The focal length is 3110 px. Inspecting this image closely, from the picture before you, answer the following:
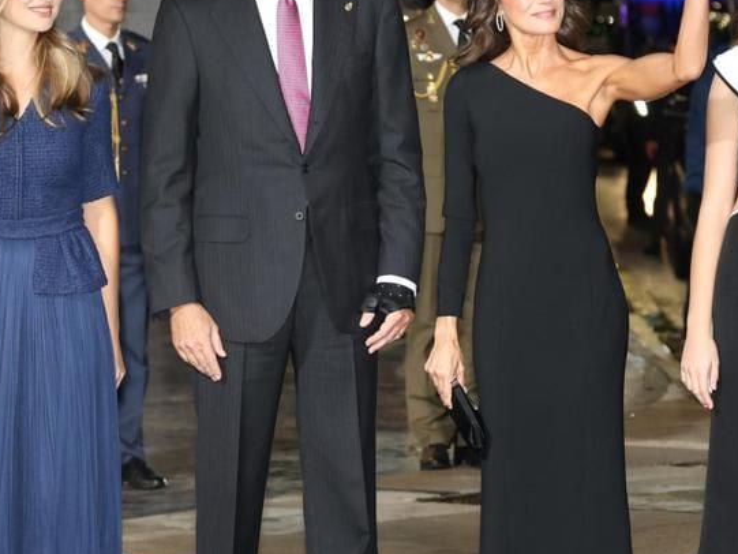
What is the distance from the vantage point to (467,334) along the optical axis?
12.7 m

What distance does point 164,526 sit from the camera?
11.0 metres

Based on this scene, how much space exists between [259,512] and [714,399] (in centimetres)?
114

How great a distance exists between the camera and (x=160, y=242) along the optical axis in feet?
24.3

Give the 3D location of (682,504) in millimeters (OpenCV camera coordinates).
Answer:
(1152, 834, 11435)

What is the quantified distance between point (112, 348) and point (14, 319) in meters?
0.31

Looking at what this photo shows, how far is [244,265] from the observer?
292 inches

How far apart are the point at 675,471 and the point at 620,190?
67.9 feet

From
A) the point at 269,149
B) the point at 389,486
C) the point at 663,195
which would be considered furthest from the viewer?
the point at 663,195

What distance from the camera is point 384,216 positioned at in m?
7.52

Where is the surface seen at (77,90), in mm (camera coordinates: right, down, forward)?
(-698, -445, 7419)

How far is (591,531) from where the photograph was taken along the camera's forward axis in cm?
753

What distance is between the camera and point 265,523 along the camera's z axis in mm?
11012

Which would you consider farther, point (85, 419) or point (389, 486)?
point (389, 486)

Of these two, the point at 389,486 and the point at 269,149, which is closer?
the point at 269,149

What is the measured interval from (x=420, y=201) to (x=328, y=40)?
46cm

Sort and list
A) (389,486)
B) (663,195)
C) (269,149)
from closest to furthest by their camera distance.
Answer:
(269,149)
(389,486)
(663,195)

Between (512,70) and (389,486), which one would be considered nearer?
(512,70)

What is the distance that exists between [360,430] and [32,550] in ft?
2.75

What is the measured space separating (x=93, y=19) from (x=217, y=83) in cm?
487

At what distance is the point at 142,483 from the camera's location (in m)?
12.0

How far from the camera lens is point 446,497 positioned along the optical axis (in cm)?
1164

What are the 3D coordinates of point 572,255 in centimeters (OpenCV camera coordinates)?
(49, -5, 751)
